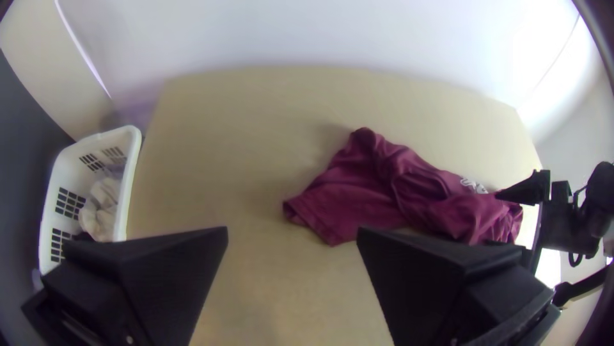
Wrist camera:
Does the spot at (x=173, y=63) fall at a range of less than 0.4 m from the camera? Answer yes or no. no
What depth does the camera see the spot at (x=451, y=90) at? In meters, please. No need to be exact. Depth: 0.48 m.
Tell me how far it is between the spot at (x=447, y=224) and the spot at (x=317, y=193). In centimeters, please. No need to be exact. Around 22 cm.
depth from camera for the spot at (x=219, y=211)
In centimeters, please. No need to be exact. Estimated at 32 cm.
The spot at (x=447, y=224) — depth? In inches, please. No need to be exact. It's 11 in away.
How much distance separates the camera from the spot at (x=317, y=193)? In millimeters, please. About 319 mm from the camera.
